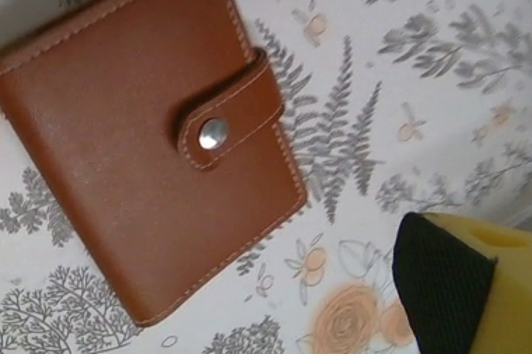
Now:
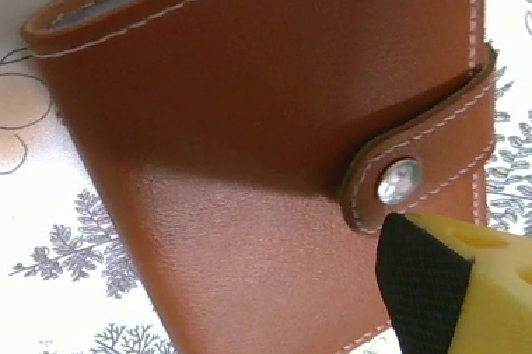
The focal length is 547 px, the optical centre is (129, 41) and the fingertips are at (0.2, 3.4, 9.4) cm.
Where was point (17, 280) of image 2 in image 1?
out of view
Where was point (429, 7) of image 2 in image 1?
[207, 29]
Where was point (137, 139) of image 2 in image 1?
[47, 120]
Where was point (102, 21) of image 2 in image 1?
[17, 54]
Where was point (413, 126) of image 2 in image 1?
[214, 98]
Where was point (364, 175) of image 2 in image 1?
[187, 131]
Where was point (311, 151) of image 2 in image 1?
[152, 120]
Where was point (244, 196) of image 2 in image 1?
[118, 154]
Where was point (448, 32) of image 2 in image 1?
[225, 43]
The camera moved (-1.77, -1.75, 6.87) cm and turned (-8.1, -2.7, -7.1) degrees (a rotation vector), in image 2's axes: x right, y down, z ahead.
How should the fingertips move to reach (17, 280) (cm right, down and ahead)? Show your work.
Same point in image 1: out of view, so can't triangulate
Depth: about 10.7 cm
Right of the camera = (x - centre x) * depth / focal length = (17 - 129) * 10.7 / 547 = -2.2 cm
Down from the camera = (y - centre y) * depth / focal length = (280 - 41) * 10.7 / 547 = 4.7 cm
Offset = (right, down, depth) - fingertips = (-2.2, 4.7, 10.7) - (0.2, 3.4, 9.4) = (-2.4, 1.3, 1.3) cm
Between the fingers? maybe
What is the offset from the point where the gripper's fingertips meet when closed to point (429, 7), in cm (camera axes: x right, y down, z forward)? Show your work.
Same point in image 1: (207, 29)
Lens distortion: small
Without the rotation = (207, 29) rotated by (8.1, 2.7, 7.1) degrees = (240, -38)
Disparity in x = 240 - 429 = -189 px
Pixels from centre = 240 - 129 = 111 px
Depth = (focal length * move right - pixels from centre * move ahead) / disparity = (547 * (-1.77) - 111 * 6.87) / (-189) = (-968.19 - 762.57) / (-189) = -1730.76 / (-189) = 9.2 cm
Right of the camera = (x - centre x) * depth / focal length = (429 - 129) * 9.2 / 547 = 5.0 cm
Down from the camera = (y - centre y) * depth / focal length = (7 - 41) * 9.2 / 547 = -0.6 cm
Offset = (right, down, depth) - fingertips = (5.0, -0.6, 9.2) - (0.2, 3.4, 9.4) = (4.8, -4.0, -0.2) cm
Between the fingers? no
